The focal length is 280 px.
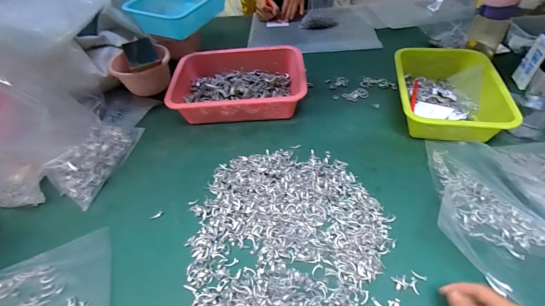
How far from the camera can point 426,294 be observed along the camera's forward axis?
377 mm

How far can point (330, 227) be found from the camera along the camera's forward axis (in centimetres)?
45.1

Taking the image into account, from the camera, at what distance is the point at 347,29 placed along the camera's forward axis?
3.045 ft

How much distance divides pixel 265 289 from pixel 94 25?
0.742 meters

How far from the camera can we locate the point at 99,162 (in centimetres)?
56.9

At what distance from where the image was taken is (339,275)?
0.400 meters

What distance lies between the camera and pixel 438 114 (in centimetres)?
57.5

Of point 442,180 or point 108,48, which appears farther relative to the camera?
point 108,48

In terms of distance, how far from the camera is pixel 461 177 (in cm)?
49.6

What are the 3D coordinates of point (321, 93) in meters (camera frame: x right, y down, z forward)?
(0.122, -0.148, 0.700)

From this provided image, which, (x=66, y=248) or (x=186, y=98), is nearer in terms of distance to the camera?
(x=66, y=248)

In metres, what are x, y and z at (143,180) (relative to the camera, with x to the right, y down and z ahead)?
(-0.249, 0.053, 0.542)

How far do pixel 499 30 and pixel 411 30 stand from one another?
24.5 cm

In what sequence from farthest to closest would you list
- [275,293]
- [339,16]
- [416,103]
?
[339,16] > [416,103] > [275,293]

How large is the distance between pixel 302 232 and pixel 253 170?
0.148 metres

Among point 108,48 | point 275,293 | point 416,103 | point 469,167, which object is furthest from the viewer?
point 108,48

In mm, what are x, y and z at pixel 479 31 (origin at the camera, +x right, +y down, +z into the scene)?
(503, -296, 685)

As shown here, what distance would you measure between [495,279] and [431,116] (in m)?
0.316

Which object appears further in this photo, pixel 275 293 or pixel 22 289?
pixel 22 289

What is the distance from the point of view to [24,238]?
495mm

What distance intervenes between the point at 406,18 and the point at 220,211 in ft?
2.808

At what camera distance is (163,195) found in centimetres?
52.6

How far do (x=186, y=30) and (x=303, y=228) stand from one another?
1.975 feet
